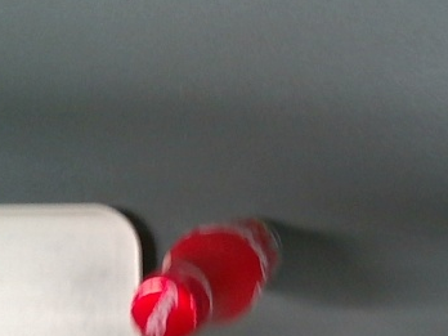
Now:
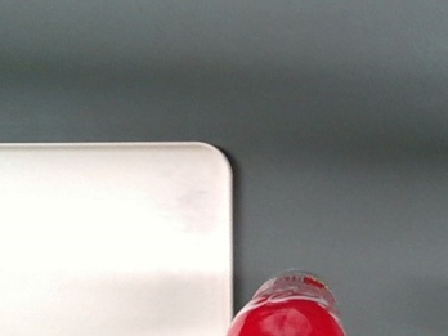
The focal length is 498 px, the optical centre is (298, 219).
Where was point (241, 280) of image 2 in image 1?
out of view
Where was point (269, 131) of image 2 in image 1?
[193, 189]
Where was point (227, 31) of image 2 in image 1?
[133, 51]
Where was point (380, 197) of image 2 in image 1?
[347, 278]
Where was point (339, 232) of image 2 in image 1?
[291, 325]
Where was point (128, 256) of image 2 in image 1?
out of view
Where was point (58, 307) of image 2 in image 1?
out of view
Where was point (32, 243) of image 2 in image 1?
out of view
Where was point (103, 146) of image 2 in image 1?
out of view
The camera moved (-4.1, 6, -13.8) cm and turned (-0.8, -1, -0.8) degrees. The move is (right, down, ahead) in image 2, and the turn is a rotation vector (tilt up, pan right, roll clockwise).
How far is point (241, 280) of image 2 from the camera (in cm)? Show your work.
Match in image 1: out of view, so can't triangulate
Depth by eye ≈ 51.7 cm
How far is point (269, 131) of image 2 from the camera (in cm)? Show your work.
Match in image 1: (193, 189)
Lens distortion: small
With the camera's turn undone = (193, 189) rotated by (0.8, 1, 0.8) degrees = (202, 181)
Shift in x = 202 - 269 = -67 px
Pixels from centre = 202 - 298 = -96 px
Depth = (focal length × move right - pixels from centre × move ahead) / shift = (498 × (-4.1) - (-96) × (-13.8)) / (-67) = (-2041.8 - 1324.8) / (-67) = -3366.6 / (-67) = 50.2 cm
